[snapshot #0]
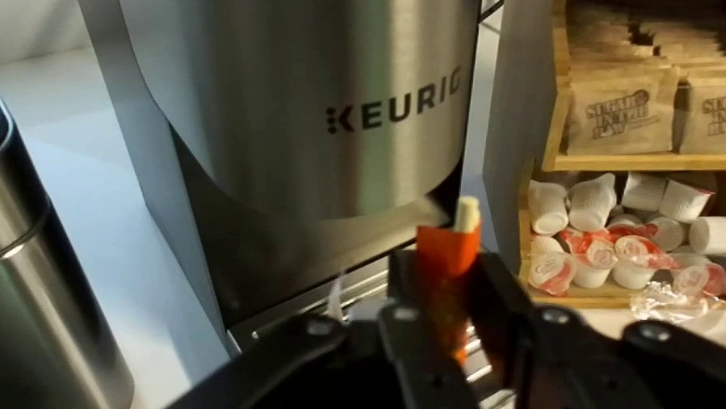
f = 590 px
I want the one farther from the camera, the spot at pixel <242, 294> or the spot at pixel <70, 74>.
the spot at pixel <70, 74>

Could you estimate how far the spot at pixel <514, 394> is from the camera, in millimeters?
136 mm

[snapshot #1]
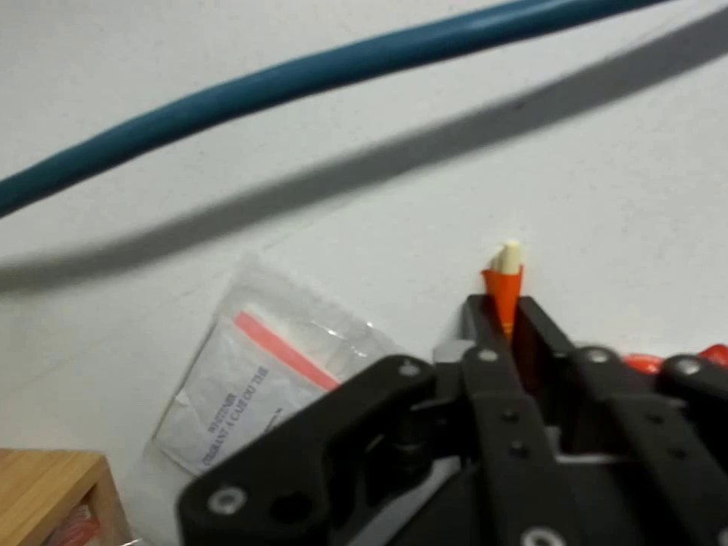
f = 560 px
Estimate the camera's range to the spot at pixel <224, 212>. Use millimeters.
175 mm

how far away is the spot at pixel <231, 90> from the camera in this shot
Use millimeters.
127 mm

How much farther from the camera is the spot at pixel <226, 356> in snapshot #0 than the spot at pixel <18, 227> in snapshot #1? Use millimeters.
241 mm

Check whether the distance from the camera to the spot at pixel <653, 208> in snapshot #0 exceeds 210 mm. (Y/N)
Y

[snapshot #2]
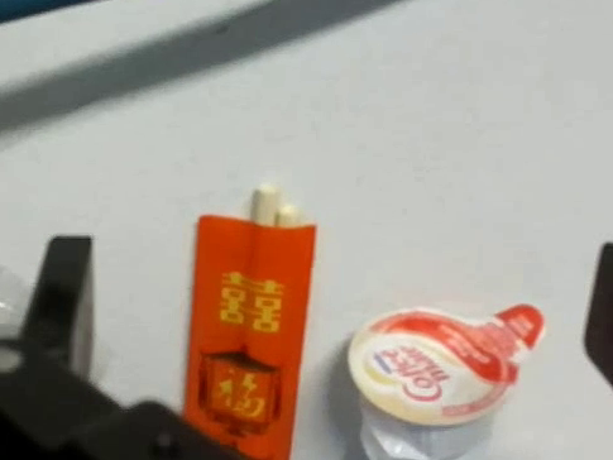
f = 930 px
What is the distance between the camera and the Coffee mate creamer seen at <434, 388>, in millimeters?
207 mm

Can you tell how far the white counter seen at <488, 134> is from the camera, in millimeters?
210 mm

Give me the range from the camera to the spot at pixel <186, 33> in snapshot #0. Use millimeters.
206 mm

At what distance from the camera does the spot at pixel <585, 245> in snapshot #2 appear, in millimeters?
221 mm

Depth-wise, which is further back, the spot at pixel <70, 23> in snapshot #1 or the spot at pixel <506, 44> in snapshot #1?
the spot at pixel <70, 23> in snapshot #1

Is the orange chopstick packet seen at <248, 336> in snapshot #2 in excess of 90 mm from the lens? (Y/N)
Y

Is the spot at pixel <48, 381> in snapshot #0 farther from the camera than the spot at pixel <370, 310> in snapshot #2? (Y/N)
Y

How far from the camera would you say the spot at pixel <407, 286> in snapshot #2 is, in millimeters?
224 mm

